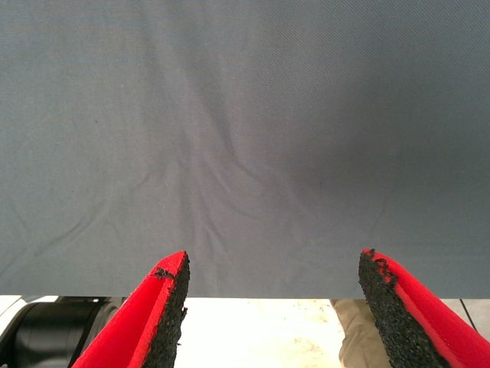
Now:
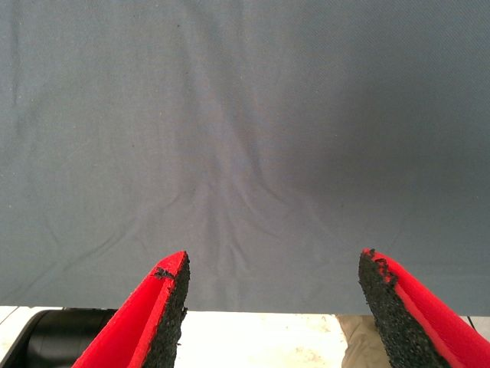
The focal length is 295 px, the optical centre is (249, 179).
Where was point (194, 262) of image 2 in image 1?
[170, 246]
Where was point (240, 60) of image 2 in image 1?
[204, 25]
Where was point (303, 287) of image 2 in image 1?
[284, 270]
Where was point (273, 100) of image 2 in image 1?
[242, 69]
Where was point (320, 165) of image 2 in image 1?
[295, 140]
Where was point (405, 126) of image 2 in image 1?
[383, 96]
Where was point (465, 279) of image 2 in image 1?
[452, 260]
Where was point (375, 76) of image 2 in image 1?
[349, 40]
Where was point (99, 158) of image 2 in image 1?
[62, 135]
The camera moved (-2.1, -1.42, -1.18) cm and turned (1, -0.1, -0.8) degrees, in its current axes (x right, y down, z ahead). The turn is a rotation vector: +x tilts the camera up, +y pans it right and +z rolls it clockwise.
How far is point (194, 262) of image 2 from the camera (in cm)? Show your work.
Same point in image 1: (170, 246)
Lens distortion: small
Without the rotation = (170, 246) rotated by (-1, 0.1, 0.8) degrees = (169, 250)
Parallax in x = 169 - 194 = -25 px
Pixels from centre = 169 - 249 = -80 px
Depth = (focal length * move right - pixels from centre * move ahead) / parallax = (295 * (-2.1) - (-80) * (-1.18)) / (-25) = (-619.5 - 94.4) / (-25) = -713.9 / (-25) = 28.6 cm
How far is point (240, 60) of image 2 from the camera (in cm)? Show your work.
Same point in image 1: (204, 25)
Lens distortion: small
Without the rotation = (204, 25) rotated by (-1, 0.1, 0.8) degrees = (207, 31)
Parallax in x = 207 - 240 = -33 px
Pixels from centre = 207 - 249 = -42 px
Depth = (focal length * move right - pixels from centre * move ahead) / parallax = (295 * (-2.1) - (-42) * (-1.18)) / (-33) = (-619.5 - 49.56) / (-33) = -669.06 / (-33) = 20.3 cm
